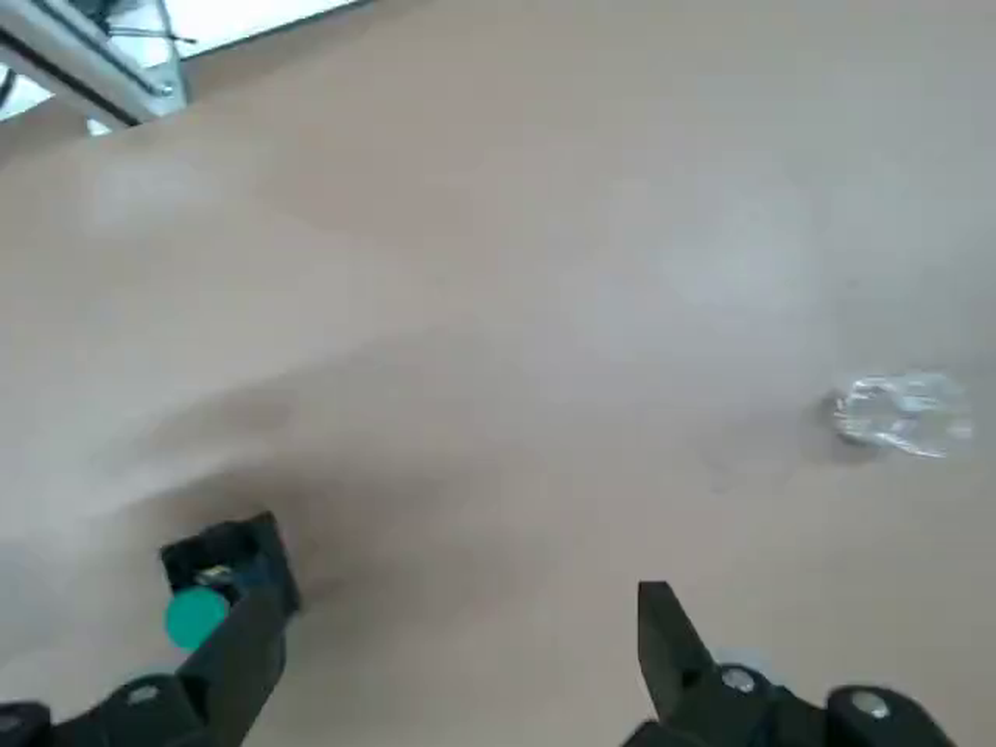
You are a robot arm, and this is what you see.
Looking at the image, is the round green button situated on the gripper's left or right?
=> Left.
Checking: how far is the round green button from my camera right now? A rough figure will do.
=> Approximately 0.37 meters.
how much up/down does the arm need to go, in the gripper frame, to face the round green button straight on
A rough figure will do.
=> Down: 0.11 meters.
